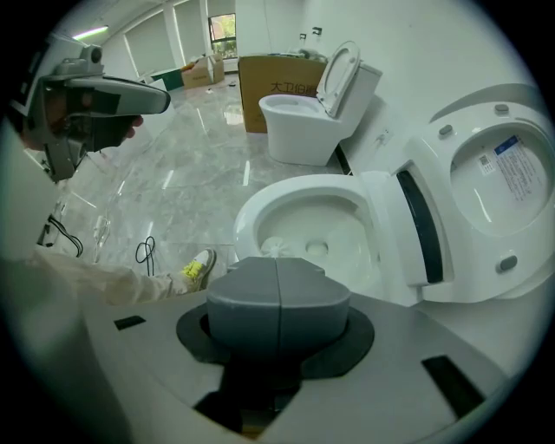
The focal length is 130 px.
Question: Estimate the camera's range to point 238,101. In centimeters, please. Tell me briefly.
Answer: Close to 146.4 cm.

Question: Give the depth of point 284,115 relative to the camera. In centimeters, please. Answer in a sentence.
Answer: Point 284,115 sits about 59.4 cm away.

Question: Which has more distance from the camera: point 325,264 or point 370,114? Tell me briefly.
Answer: Probably point 370,114.

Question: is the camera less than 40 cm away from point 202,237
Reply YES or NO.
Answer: NO

